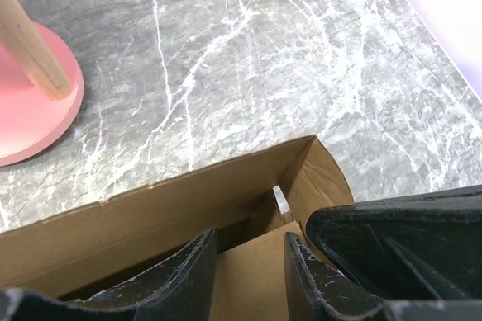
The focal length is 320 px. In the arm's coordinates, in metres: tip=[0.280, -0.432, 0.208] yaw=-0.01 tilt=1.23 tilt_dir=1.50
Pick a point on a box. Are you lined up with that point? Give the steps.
Box: pixel (76, 252)
Going straight down, the gripper lands at: (250, 239)
Error right in the image: about -0.076 m
Error up in the image: about -0.009 m
Image right, in the arm's axes = (cos(yaw), sin(yaw)) = (cos(-0.01), sin(-0.01)) = (1.000, -0.010)
Image up, in the arm's axes = (-sin(yaw), cos(yaw)) = (0.010, 1.000)
Move = error right * image right + error up * image up = -0.076 * (1.000, -0.010) + (-0.009) * (0.010, 1.000) = (-0.076, -0.008) m
Goal = tip + move = (0.280, -0.432) + (-0.076, -0.008) = (0.204, -0.440) m
Length of the move = sqrt((-0.076)^2 + (-0.008)^2) = 0.076 m
Lined up (within 0.02 m)? 0.076 >= 0.02, so no
